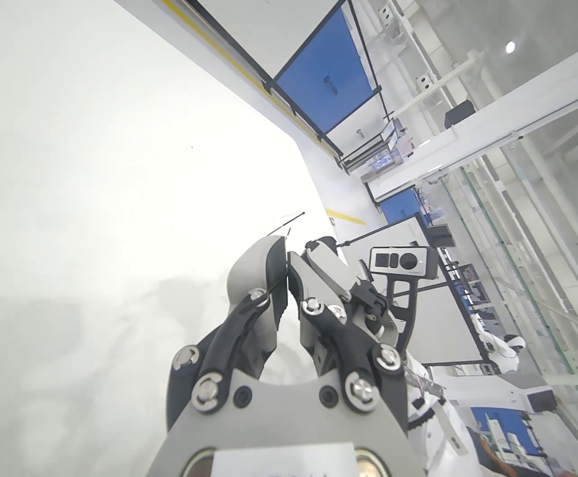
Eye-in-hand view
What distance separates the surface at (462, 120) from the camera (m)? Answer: Approx. 2.70 m
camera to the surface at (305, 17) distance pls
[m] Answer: Approx. 1.63 m
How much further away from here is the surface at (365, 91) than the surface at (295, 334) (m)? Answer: Approx. 2.24 m
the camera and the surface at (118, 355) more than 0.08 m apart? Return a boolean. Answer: True
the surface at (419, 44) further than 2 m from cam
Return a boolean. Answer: True
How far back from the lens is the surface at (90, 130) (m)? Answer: Approx. 0.20 m
